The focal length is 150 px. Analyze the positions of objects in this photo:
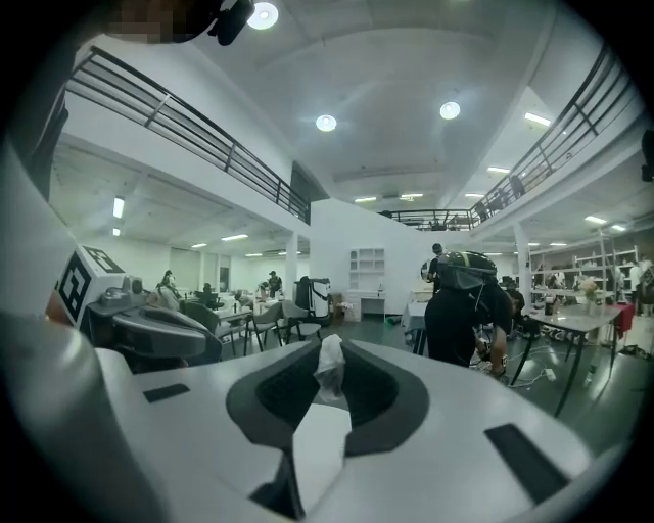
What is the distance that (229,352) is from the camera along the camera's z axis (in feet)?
7.91

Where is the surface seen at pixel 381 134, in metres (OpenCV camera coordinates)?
(2.431, -5.960, 5.643)

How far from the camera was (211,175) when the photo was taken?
8.349ft

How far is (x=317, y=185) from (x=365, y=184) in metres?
3.28

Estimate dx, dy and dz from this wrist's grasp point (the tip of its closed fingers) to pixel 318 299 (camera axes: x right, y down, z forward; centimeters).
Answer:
(-29.1, 99.1, 445.4)

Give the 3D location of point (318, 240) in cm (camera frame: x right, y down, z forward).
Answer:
(-40.9, -99.9, 630.1)

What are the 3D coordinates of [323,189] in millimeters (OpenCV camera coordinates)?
(-305, -4731, 9157)

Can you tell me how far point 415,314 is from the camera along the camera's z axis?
70.62 inches

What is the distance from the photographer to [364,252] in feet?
18.14

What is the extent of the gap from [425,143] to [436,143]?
586 millimetres

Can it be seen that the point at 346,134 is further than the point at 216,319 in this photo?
Yes

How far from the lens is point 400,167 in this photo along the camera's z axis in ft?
25.43

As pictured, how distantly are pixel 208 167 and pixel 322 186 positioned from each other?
23.893 ft

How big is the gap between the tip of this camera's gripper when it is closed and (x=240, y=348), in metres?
3.47

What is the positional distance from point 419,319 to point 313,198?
391.55 inches

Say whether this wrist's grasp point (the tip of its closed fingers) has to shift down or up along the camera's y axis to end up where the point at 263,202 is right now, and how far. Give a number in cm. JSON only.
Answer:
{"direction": "up", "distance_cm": 182.2}

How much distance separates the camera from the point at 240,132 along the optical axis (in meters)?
3.53

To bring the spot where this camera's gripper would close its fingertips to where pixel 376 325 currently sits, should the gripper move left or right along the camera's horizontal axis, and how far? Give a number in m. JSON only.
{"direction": "right", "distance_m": 1.487}

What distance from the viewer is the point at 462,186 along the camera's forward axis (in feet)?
24.70

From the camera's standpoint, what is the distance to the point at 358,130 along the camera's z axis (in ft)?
18.11

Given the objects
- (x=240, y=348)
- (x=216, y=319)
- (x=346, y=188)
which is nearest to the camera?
(x=216, y=319)

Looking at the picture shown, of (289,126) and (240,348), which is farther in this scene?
(289,126)

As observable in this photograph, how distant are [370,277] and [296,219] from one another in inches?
135.57

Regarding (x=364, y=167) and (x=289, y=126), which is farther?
(x=364, y=167)

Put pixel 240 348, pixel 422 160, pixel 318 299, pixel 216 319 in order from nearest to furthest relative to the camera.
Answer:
pixel 216 319 → pixel 240 348 → pixel 318 299 → pixel 422 160

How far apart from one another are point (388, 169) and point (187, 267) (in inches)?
523.08

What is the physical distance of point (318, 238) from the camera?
631.1 cm
